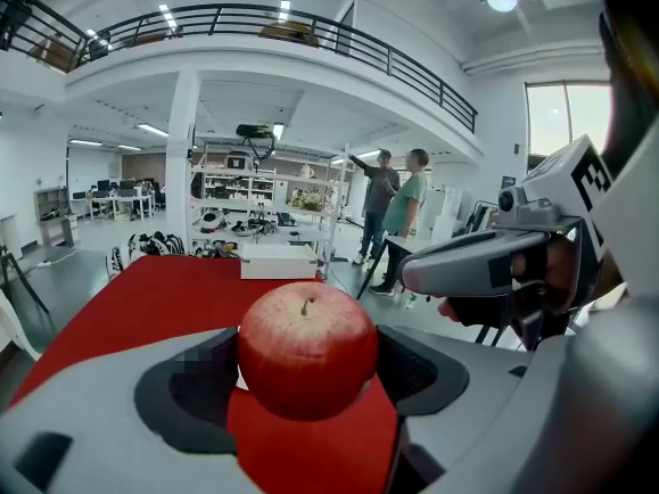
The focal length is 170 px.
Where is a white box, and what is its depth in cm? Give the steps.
Pixel: (263, 262)
Edges: (241, 261), (316, 261)
Size in pixels = 316 - 241 = 75 px
Real size ≈ 24.1 cm
Depth = focal length · real size / size in pixels = 170 · 24.1 / 75 = 54.6 cm
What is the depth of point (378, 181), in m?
2.286
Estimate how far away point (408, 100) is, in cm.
193.4
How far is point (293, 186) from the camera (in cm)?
718.4
